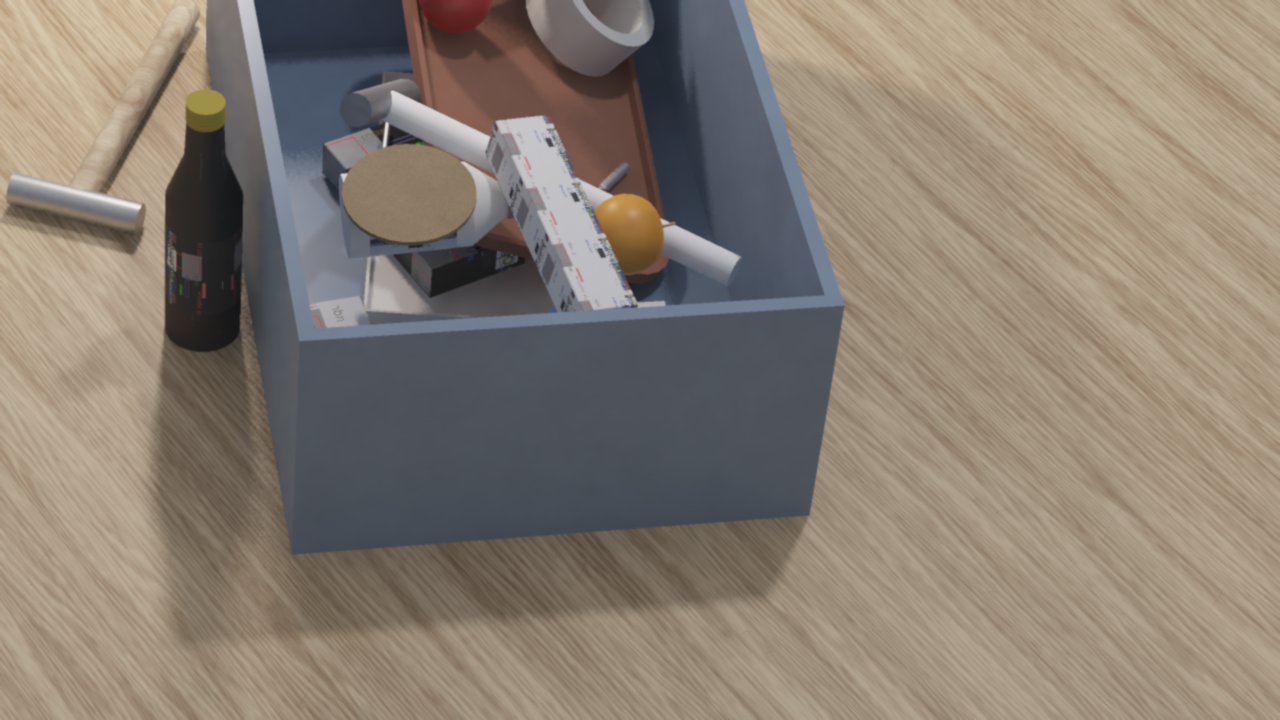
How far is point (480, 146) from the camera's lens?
120.59 inches

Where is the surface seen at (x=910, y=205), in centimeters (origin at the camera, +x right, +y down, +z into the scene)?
(22.7, -13.0, 327.4)

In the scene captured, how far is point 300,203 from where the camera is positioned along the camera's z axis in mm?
3204

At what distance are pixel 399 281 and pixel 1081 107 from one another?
64.8cm

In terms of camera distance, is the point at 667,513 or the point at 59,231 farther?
the point at 59,231

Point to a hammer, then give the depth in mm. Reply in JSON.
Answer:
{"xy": [111, 141], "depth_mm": 3207}

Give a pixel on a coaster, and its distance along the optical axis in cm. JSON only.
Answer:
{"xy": [409, 194], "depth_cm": 298.9}

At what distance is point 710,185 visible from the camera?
321.1 centimetres

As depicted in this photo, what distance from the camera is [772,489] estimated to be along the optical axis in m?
2.969

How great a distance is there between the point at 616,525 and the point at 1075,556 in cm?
35.4

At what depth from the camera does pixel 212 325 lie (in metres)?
3.053

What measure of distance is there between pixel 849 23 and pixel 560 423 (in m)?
0.709

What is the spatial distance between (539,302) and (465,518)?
27.2 cm

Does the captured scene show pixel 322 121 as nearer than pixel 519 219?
No

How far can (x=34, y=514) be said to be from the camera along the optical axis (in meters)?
2.927

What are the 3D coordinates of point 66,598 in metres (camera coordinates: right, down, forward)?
(-0.422, 0.175, 2.868)

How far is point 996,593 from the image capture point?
2954 mm

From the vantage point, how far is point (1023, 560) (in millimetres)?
2982

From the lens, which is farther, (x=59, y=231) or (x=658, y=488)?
(x=59, y=231)
